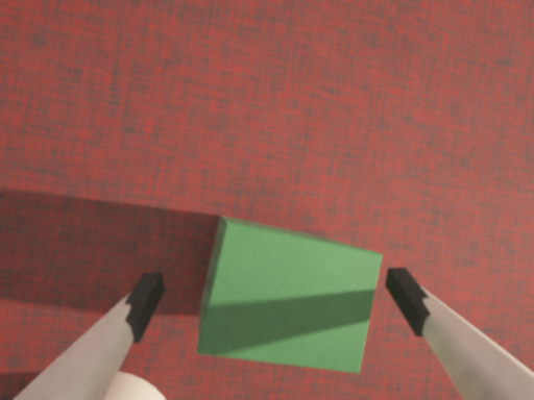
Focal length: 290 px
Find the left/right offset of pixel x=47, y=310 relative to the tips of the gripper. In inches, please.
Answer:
4.8 in left
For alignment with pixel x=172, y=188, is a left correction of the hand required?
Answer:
yes
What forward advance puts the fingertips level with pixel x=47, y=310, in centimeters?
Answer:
roughly 0.6 cm
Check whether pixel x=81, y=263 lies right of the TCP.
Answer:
no
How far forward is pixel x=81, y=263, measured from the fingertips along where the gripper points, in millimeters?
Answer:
roughly 18 mm
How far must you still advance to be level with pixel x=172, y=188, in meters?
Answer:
roughly 0.041 m
